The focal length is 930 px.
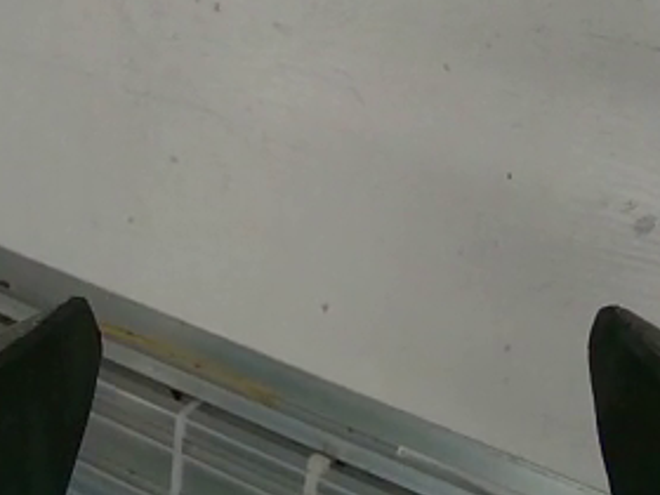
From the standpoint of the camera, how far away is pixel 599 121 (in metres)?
0.30

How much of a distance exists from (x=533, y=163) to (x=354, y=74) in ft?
0.24

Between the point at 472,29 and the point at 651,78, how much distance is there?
0.06 m

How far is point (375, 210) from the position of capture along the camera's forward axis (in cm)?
34.4

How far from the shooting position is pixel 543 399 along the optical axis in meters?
0.33

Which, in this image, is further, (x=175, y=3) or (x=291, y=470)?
(x=291, y=470)

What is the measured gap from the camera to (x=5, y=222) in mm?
439

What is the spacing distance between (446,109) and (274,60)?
0.233ft

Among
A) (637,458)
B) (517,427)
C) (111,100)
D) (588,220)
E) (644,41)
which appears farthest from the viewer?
(111,100)

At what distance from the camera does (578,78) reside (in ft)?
0.97

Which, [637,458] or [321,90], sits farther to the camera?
[321,90]

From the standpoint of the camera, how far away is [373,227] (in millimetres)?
347

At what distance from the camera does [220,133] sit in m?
0.37

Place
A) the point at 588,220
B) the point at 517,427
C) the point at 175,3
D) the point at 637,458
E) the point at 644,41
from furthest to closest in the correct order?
the point at 175,3 → the point at 517,427 → the point at 588,220 → the point at 644,41 → the point at 637,458

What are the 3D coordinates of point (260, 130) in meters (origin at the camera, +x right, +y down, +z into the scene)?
(-0.026, -0.045, 0.359)

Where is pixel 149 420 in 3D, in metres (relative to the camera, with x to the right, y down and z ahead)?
(-0.083, 0.080, 0.434)

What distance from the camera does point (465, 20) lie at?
0.31 meters

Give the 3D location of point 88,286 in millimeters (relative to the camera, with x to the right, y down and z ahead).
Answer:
(-109, 17, 426)

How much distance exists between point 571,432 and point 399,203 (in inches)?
4.06

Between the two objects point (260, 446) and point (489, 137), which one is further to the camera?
point (260, 446)

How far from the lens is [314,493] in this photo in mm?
398

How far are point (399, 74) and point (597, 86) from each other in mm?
70
